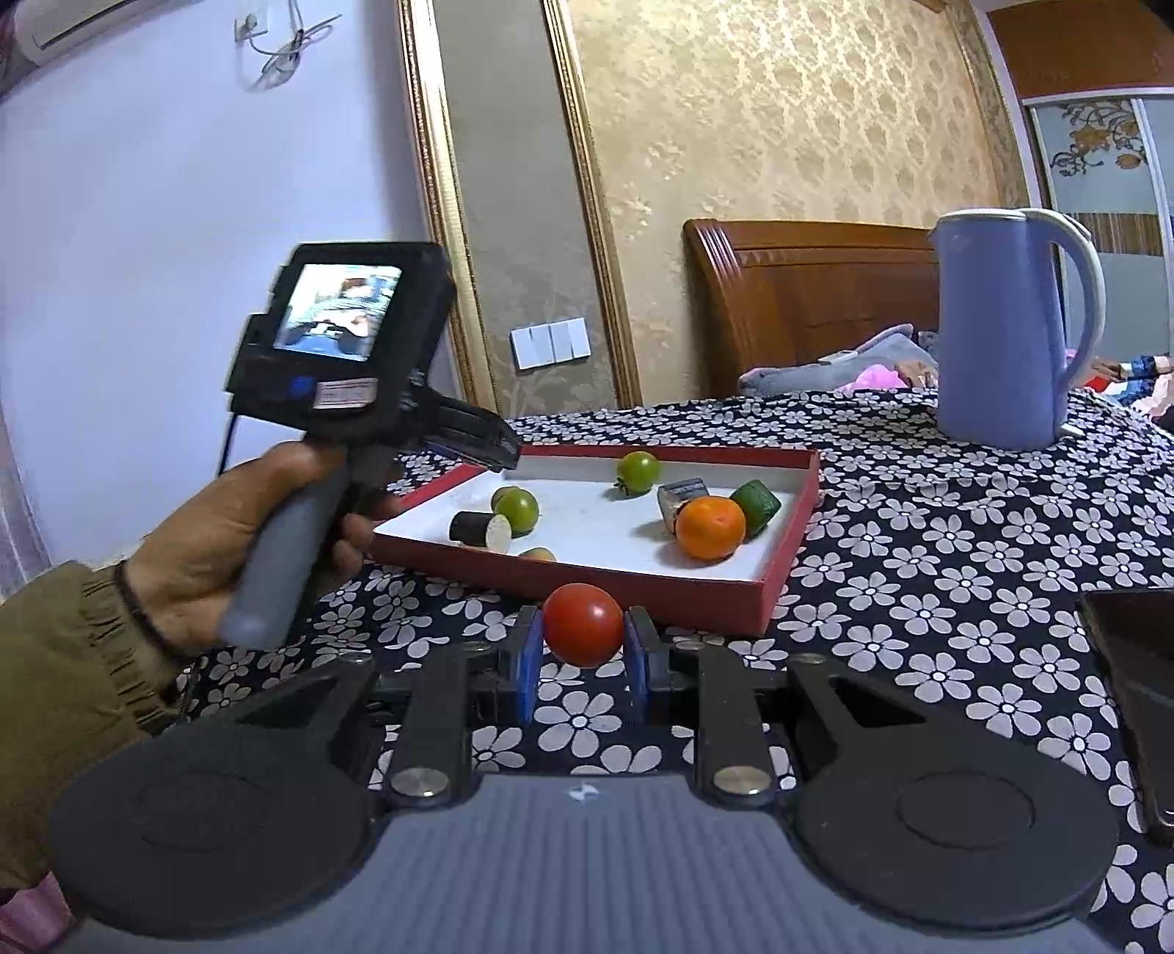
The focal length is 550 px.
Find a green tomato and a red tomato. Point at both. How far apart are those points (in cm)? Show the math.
Green tomato: at (515, 505), depth ~ 42.3 cm
Red tomato: at (580, 617), depth ~ 13.4 cm
Gap in the image plane ~ 5.4 cm
Depth gap = 42.3 - 13.4 = 28.9 cm
Total distance = sqrt(gap in the image plane**2 + depth gap**2) = sqrt(5.4**2 + 28.9**2) = 29.4 cm
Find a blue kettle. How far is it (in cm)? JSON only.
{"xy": [1004, 379], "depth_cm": 39.8}
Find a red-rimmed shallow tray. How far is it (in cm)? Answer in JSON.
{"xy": [609, 538], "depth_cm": 39.5}
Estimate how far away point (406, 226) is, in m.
1.120
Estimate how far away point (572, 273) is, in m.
1.198
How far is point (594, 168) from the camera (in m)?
1.137
